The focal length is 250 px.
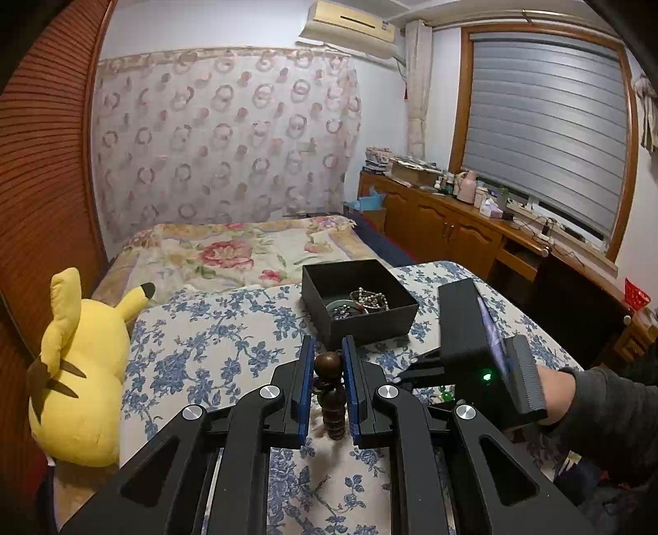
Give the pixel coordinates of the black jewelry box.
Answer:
(357,300)

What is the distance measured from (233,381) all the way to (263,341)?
7.3 cm

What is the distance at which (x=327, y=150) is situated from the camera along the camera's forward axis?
2.033 meters

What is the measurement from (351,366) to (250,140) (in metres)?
2.118

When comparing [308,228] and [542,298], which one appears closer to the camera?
[542,298]

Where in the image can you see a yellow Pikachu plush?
(79, 370)

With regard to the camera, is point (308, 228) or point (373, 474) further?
point (308, 228)

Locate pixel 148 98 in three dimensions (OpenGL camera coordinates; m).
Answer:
(-1.360, 1.376, -1.158)

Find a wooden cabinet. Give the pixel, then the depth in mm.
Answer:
(452, 230), 1510 mm

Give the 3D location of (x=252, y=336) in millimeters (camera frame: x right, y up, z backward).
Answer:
(-101, -75, -323)

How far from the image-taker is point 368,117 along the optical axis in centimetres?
202.6

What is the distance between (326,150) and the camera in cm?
203.4

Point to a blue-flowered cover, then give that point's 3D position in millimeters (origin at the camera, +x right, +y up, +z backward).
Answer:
[214,345], at (-147, -85, -297)

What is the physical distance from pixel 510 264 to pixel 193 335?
4.886 ft

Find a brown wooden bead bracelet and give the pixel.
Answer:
[330,389]

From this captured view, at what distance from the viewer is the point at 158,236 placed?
1080 mm

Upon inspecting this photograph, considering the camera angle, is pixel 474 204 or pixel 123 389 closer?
pixel 123 389

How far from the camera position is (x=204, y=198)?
1816mm

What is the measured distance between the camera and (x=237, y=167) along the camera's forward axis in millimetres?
1821

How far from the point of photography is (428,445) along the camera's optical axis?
0.053 m

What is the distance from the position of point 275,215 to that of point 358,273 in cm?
192.8

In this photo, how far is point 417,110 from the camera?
1818mm
